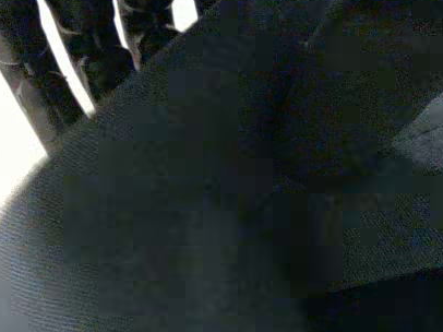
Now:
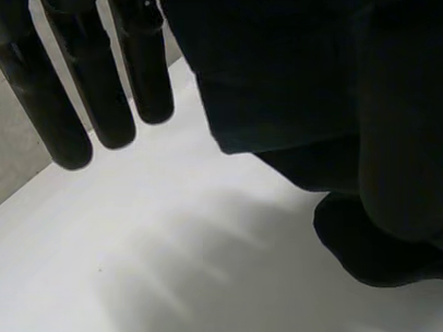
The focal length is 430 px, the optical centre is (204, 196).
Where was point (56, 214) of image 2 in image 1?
out of view
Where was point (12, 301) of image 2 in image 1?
out of view
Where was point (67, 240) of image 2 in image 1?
out of view
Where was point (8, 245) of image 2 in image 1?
out of view
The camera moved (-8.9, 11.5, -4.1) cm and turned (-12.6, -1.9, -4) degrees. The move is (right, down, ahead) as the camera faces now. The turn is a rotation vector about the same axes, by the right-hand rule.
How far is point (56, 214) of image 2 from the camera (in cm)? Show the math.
In image 1: out of view, so can't triangulate
Estimated depth: about 44.7 cm
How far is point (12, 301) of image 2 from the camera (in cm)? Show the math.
In image 1: out of view, so can't triangulate
Estimated depth: about 35.6 cm
